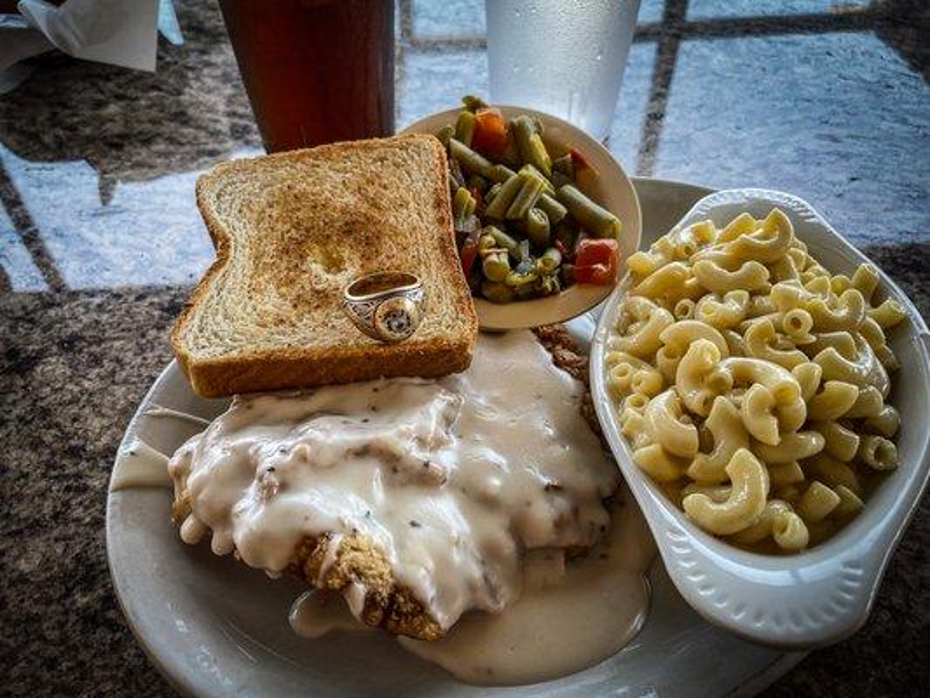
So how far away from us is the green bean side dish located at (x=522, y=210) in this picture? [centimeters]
It's roughly 51.6 cm from the lens.
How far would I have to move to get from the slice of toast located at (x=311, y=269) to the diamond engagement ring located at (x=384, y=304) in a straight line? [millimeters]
Best guess: 62 mm.
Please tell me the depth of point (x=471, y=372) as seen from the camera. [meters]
Roughly 0.480 m.
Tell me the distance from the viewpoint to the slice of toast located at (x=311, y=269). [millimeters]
About 510 mm from the camera.
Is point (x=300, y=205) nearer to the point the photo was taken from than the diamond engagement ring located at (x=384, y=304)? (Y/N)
N
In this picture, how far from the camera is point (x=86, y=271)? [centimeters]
Estimated at 56.9 cm.
